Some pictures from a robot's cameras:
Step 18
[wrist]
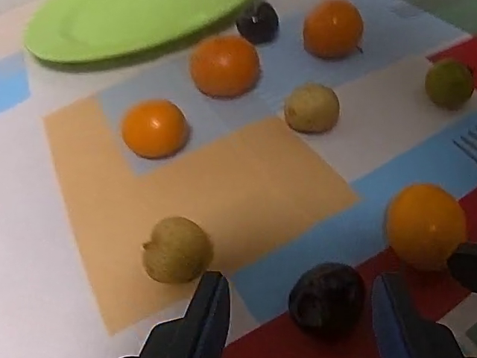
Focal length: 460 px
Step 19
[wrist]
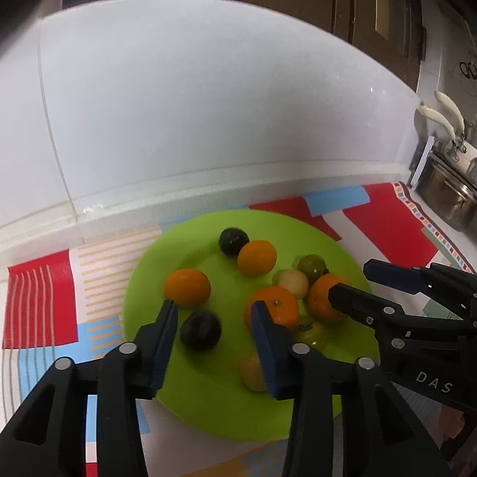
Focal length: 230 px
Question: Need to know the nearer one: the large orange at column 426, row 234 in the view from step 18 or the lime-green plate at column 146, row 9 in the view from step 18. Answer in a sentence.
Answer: For the large orange at column 426, row 234 in the view from step 18 versus the lime-green plate at column 146, row 9 in the view from step 18, closer to the camera is the large orange.

